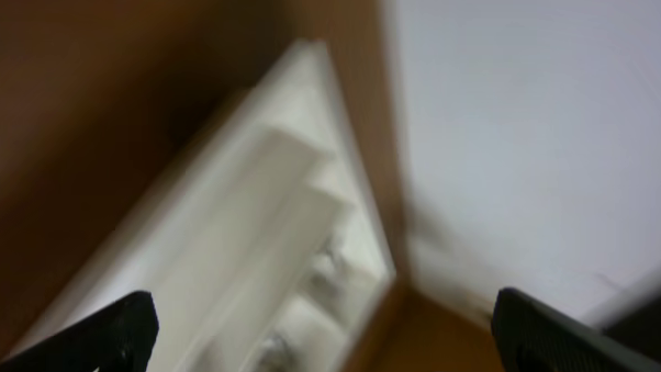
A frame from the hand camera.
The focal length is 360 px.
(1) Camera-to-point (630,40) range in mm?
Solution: 283
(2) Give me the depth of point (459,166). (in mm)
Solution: 529
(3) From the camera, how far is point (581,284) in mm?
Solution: 615
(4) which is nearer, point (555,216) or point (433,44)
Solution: point (433,44)
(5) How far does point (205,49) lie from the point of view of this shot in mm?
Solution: 217
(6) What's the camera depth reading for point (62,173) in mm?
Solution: 172
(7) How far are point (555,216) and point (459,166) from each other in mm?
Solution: 150
